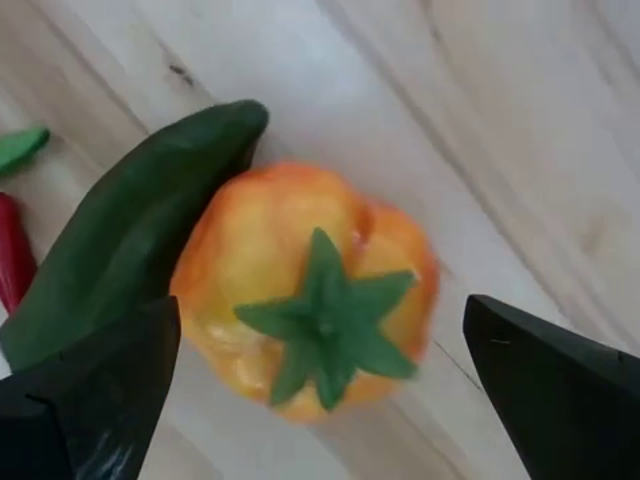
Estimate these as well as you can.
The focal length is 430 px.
Determine whether the spot at (110,114) is positioned at a distance of less than 9.1 cm from the camera.
No.
Quick one: the spot at (346,294) or the spot at (239,428), which is farther out from the camera?
spot at (239,428)
From where this photo was taken, how far away is the spot at (476,86) (centimeters)?
16.3
